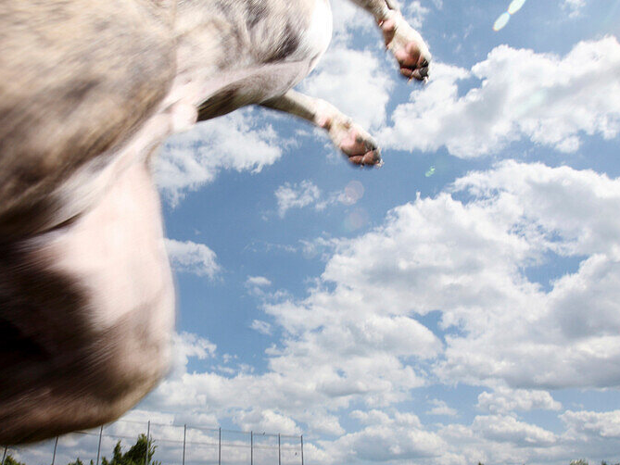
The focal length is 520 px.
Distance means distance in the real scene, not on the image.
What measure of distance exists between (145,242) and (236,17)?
484mm

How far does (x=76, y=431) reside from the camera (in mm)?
1109

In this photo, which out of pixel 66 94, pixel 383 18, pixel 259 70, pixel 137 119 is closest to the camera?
pixel 66 94

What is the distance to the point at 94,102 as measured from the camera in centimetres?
67

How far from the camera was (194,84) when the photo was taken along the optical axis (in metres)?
0.98

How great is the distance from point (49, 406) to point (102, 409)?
0.11 m

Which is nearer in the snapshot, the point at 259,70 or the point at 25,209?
the point at 25,209

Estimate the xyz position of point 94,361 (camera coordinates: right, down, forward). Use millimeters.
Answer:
(-427, 256, 1000)

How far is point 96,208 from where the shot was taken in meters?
0.94

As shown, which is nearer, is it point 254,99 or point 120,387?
point 120,387

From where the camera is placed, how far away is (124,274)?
0.99 metres

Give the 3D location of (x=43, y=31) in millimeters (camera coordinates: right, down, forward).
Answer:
(-330, -247, 650)

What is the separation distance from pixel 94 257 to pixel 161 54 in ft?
1.27

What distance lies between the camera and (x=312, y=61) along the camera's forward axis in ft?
4.50

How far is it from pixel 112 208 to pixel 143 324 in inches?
9.3

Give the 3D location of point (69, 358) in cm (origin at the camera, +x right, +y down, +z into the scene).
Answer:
(-47, 25, 98)

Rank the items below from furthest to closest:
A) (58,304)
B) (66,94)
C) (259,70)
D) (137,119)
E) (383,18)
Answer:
(383,18) → (259,70) → (58,304) → (137,119) → (66,94)

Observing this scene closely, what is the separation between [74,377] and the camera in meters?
1.01

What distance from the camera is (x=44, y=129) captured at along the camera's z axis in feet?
1.99

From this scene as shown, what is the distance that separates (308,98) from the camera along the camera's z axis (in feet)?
6.90

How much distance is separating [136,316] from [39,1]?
1.85ft

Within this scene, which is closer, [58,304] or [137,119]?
[137,119]

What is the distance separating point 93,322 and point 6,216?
0.92 feet
